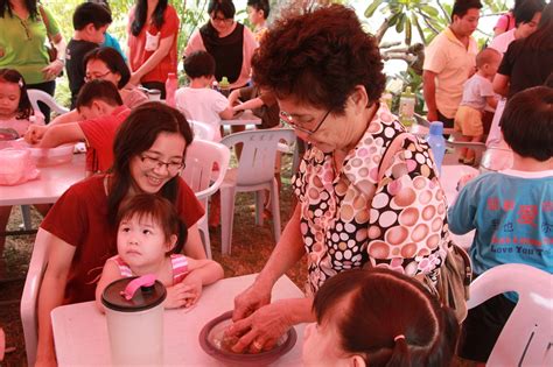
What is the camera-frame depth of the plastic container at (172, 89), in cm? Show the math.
Opposite edges: (171, 73), (171, 105)
Physical span parallel to the image plane ≈ 24.8 cm
Apparent span = 105 - 73 = 32 px
Focal length ≈ 530 px
Distance from the camera = focal length * physical span / apparent span = 530 * 24.8 / 32 = 410.8 cm
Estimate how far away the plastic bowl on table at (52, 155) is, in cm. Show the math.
Opposite edges: (32, 156), (73, 152)
Physical span parallel to the image plane ≈ 20.8 cm
Apparent span = sqrt((73 - 32)^2 + (156 - 152)^2) = 41 px
Distance from the camera = focal length * physical span / apparent span = 530 * 20.8 / 41 = 268.9 cm
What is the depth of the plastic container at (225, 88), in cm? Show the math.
Opposite edges: (221, 77), (228, 96)
Physical span parallel to the image plane ≈ 17.2 cm
Apparent span = sqrt((228 - 221)^2 + (96 - 77)^2) = 20 px
Distance from the camera = focal length * physical span / apparent span = 530 * 17.2 / 20 = 455.8 cm
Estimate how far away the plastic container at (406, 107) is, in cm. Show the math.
Opposite edges: (408, 86), (405, 126)
Physical span parallel to the image plane ≈ 25.6 cm
Apparent span = sqrt((408 - 405)^2 + (126 - 86)^2) = 40 px
Distance from the camera = focal length * physical span / apparent span = 530 * 25.6 / 40 = 339.2 cm
